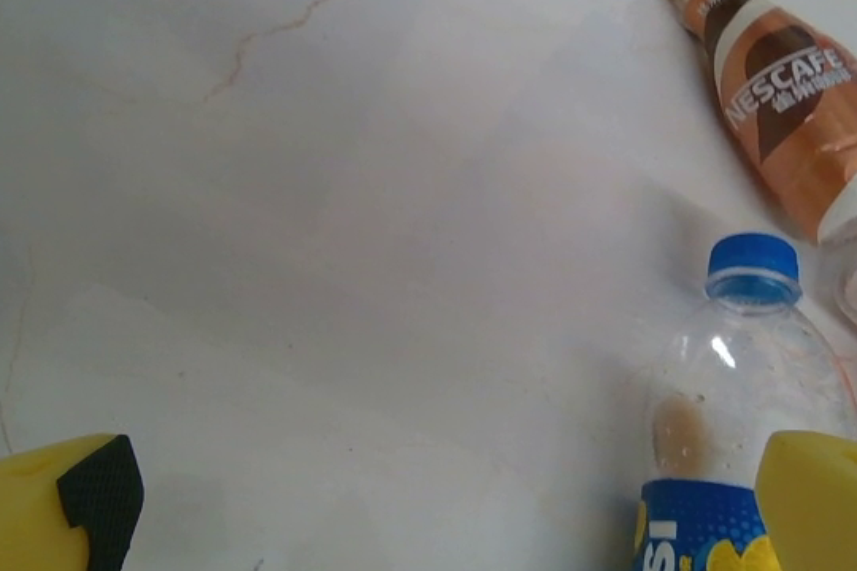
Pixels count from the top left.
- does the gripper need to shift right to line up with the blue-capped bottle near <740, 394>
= yes
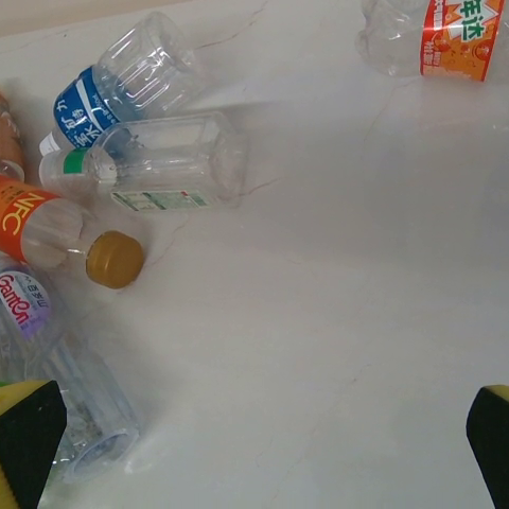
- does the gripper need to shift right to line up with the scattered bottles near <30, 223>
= no
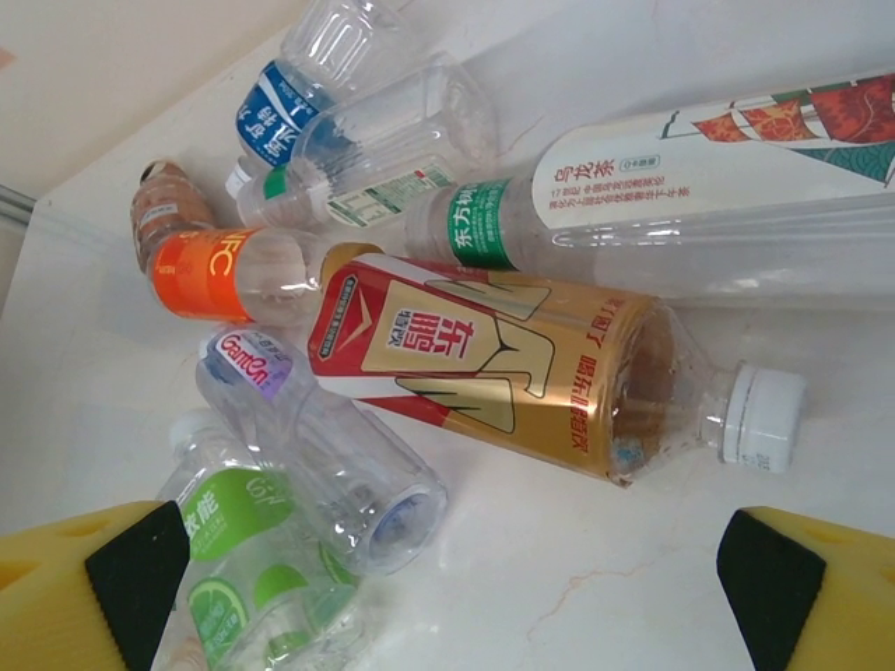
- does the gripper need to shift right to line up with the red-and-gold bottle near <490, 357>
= yes
